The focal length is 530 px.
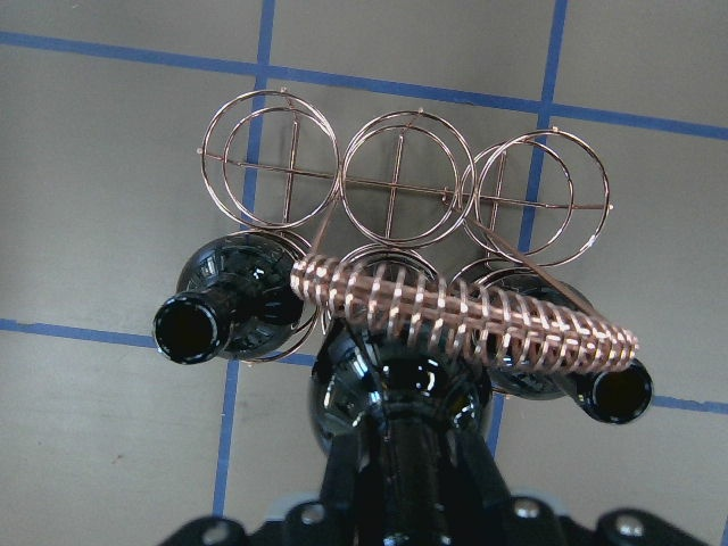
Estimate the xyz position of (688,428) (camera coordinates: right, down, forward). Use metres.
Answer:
(0.289, 0.145, 0.476)

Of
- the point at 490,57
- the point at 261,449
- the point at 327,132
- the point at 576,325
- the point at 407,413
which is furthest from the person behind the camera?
the point at 261,449

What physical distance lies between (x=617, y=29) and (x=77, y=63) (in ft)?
1.46

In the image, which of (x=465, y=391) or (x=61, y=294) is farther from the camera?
(x=61, y=294)

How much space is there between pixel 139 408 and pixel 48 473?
106 millimetres

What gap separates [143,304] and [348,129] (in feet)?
0.76

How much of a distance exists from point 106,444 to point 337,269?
434 mm

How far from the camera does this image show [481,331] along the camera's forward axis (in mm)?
128

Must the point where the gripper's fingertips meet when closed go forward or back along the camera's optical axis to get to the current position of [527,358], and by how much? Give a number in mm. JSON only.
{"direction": "back", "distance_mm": 28}

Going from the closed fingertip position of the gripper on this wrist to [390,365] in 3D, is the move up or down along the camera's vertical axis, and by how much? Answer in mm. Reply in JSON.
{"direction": "up", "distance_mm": 27}

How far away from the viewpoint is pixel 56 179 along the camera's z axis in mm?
440

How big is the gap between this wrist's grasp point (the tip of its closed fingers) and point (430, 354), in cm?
4.1

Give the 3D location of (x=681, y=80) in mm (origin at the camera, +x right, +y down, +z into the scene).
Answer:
(261, -159, 439)

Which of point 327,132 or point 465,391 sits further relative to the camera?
point 327,132

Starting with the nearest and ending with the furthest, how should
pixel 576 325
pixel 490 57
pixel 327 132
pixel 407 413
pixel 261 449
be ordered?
pixel 576 325 < pixel 407 413 < pixel 327 132 < pixel 490 57 < pixel 261 449

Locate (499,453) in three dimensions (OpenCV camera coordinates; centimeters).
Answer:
(11.7, 16.7, 47.6)

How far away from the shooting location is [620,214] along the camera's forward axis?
1.481 ft

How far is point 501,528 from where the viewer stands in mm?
108

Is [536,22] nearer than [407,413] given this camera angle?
No

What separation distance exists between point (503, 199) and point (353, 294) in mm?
339

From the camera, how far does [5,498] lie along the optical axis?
476 millimetres

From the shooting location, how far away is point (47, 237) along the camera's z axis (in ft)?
1.46

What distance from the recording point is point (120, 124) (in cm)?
43.5

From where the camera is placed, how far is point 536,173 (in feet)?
1.47

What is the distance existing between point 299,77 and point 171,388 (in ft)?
0.95

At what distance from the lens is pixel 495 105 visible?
43.9 centimetres

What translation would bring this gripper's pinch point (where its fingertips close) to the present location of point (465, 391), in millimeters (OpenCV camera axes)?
(22, -17, 23)
